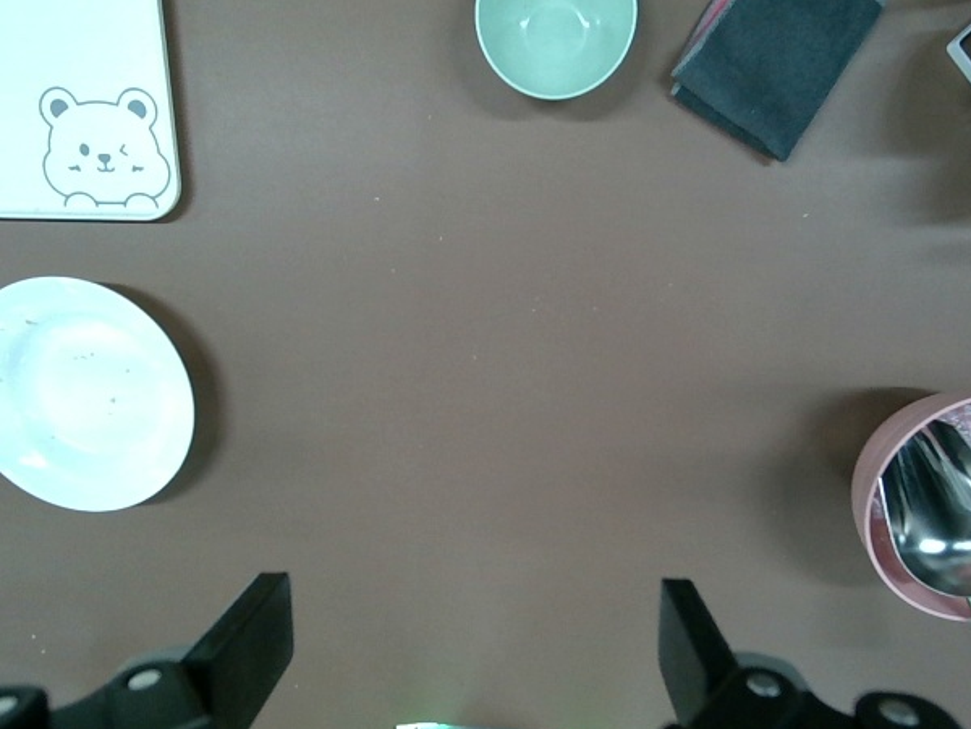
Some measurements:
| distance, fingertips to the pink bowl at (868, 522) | 443 mm |
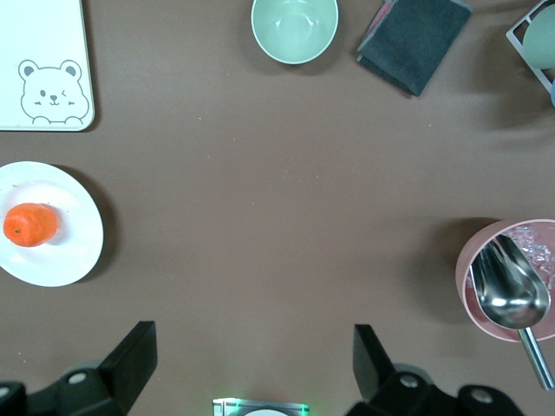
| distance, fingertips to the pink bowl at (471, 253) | 438 mm |
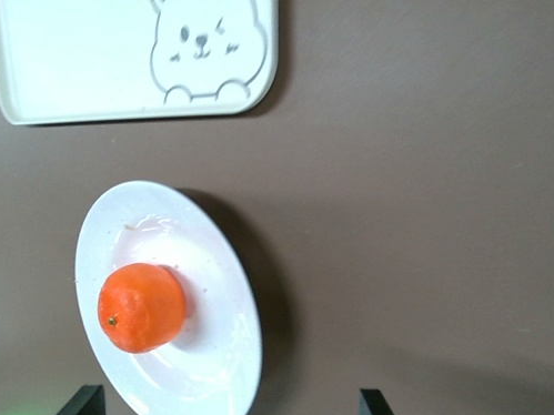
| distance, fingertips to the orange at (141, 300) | 195 mm |
